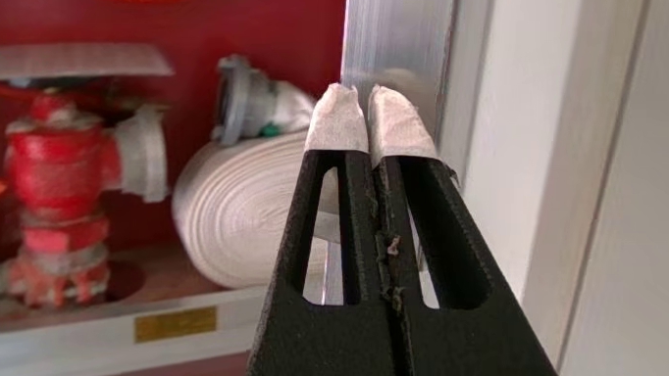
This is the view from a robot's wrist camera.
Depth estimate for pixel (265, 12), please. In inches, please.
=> 29.9 in
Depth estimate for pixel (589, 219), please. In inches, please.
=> 26.3 in
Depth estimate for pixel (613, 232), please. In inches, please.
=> 25.1 in
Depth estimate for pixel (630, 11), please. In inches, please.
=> 22.9 in
